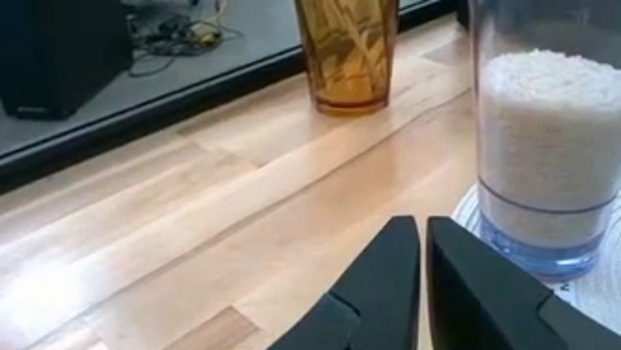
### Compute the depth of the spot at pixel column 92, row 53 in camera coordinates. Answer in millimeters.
2538 mm

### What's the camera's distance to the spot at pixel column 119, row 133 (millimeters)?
435 mm

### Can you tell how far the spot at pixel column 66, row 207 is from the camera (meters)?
0.376 m

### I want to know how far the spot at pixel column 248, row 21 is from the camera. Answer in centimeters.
328.6 cm

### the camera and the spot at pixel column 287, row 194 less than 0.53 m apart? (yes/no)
yes

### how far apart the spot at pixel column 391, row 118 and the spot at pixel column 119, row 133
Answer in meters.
0.194 m

